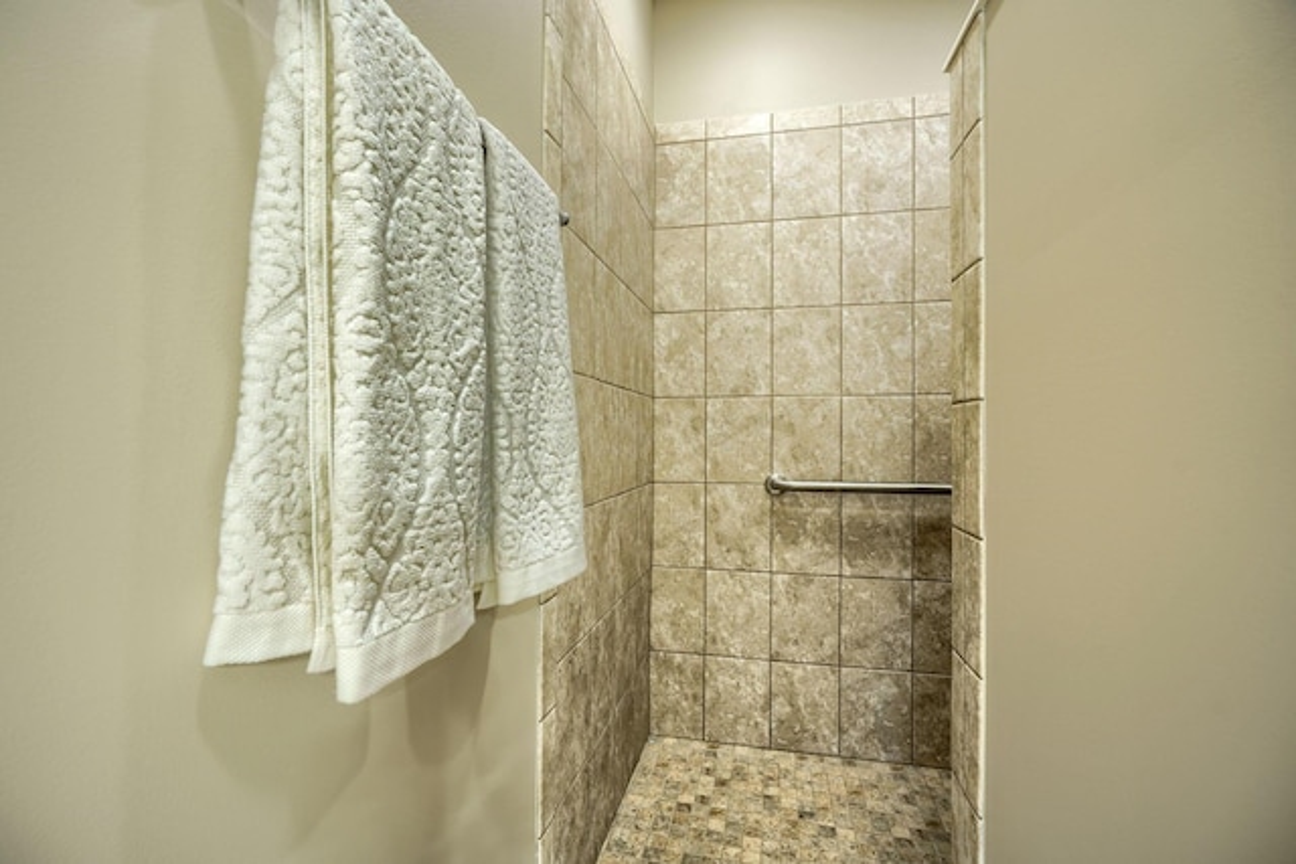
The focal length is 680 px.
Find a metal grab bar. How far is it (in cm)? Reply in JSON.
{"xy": [843, 486], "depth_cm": 193.3}
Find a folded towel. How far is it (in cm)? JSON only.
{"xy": [529, 385], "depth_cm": 95.6}
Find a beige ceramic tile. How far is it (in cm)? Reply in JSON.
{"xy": [578, 166], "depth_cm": 144.5}
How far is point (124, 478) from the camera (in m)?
0.65
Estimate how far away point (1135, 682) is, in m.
0.89
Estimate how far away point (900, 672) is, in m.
1.95
